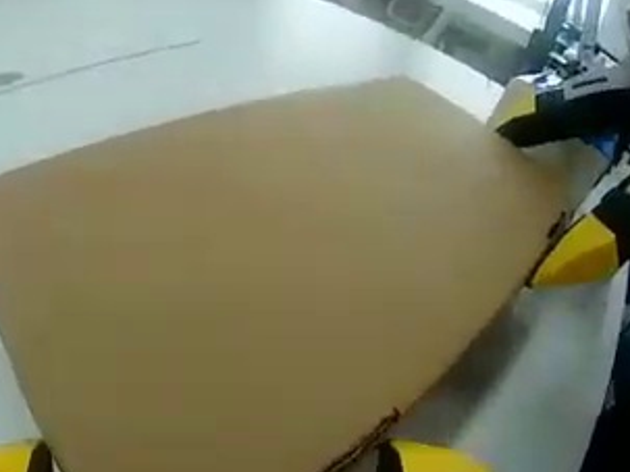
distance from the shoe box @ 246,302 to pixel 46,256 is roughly 6.0 cm
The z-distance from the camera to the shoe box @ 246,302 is 12.2 cm.
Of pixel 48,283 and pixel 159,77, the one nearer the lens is pixel 48,283.
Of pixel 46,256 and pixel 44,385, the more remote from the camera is pixel 46,256.
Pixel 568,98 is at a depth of 24.0 cm.
